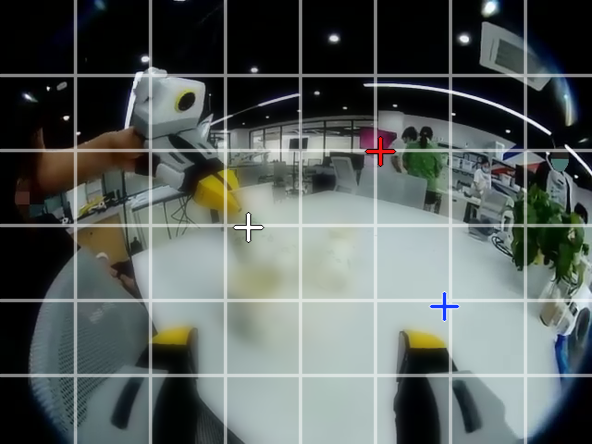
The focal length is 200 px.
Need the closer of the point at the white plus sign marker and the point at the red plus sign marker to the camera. The point at the white plus sign marker is nearer the lens.
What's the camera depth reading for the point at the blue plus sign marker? Roughly 11.1 inches.
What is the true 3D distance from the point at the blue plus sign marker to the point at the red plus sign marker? I'd say 120.6 inches.
